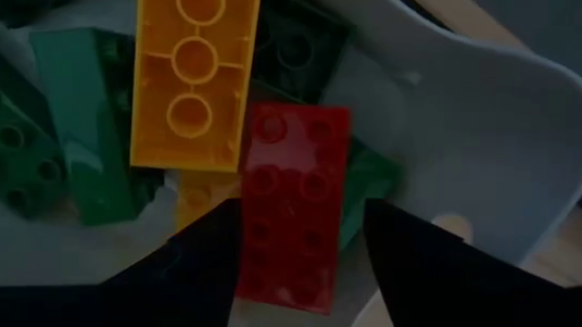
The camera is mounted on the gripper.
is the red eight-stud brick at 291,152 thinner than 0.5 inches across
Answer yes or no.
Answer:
No
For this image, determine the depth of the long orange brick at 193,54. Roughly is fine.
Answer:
4 inches
